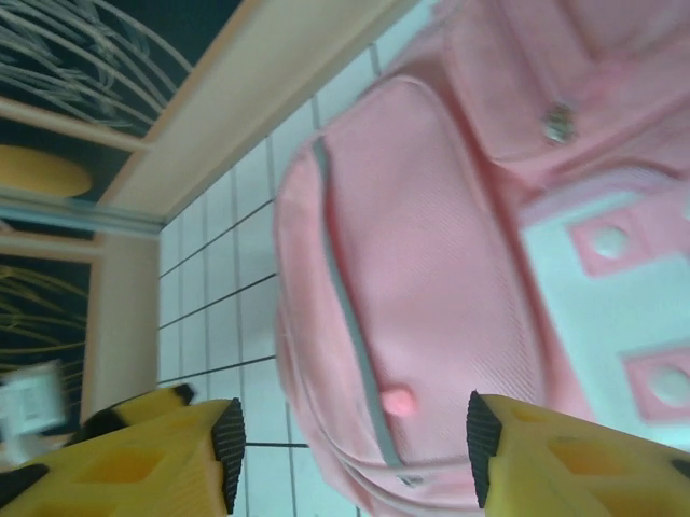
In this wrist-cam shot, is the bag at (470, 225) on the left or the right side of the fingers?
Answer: right
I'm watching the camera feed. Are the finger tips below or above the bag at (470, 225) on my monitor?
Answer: below
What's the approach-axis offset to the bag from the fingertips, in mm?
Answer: 142 mm
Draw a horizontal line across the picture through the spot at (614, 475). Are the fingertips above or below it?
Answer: above
